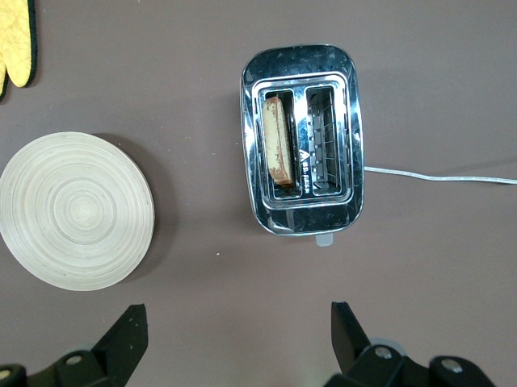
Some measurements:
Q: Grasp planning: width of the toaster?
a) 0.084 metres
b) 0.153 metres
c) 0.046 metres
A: b
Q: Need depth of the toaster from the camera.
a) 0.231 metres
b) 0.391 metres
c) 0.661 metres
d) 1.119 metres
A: b
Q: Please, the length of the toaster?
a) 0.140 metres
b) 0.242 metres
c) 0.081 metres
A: b
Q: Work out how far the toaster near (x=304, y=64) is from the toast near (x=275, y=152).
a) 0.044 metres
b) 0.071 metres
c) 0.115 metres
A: c
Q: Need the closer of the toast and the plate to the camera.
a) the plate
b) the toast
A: b
